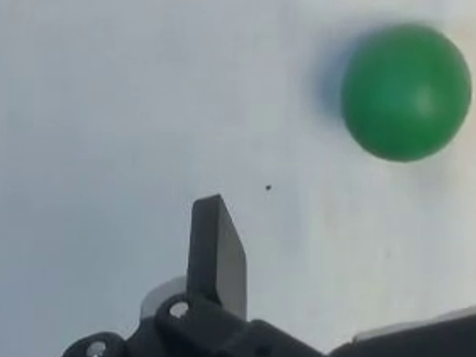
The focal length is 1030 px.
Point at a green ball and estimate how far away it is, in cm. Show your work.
Location: (407, 90)
Endpoints: (406, 26), (406, 159)
Size in pixels = 159 − 26 = 133 px
Physical size ≈ 4.2 cm
Depth = focal length × physical size / size in pixels = 1030 × 4.2 / 133 = 32.5 cm
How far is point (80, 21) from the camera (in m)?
0.35
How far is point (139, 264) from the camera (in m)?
0.42
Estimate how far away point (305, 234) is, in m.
0.41
